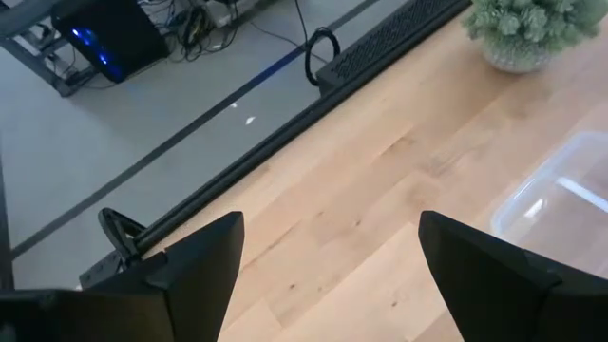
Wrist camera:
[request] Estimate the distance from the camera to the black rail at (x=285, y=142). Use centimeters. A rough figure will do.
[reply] About 47 centimeters.
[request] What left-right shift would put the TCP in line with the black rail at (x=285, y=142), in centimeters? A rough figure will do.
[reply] 4 centimeters to the left.
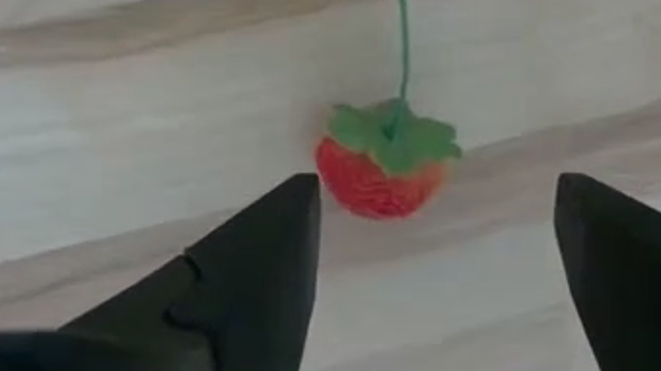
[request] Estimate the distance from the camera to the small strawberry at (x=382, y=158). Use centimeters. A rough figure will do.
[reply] About 13 centimeters.
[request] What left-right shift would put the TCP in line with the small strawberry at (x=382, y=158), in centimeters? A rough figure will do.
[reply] 1 centimeter to the left.
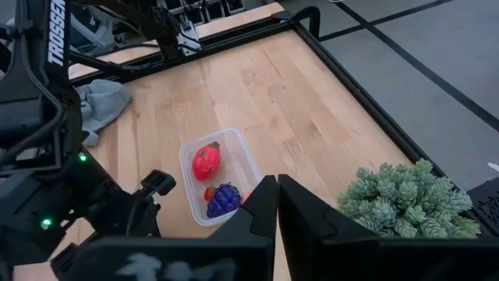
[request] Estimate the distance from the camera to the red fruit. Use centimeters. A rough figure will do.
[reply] About 46 centimeters.
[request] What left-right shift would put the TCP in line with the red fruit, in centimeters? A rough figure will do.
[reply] 9 centimeters to the left.
